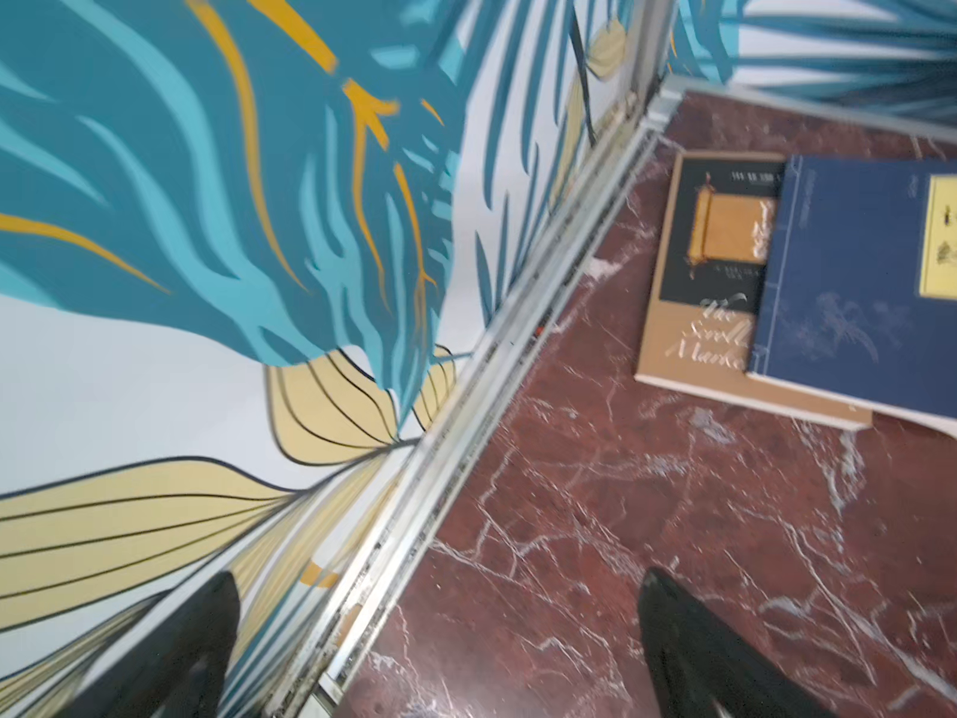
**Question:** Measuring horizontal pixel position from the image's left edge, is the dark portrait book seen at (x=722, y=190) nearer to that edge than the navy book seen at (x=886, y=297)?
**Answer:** yes

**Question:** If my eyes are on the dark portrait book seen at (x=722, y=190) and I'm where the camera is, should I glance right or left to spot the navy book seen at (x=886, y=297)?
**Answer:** right

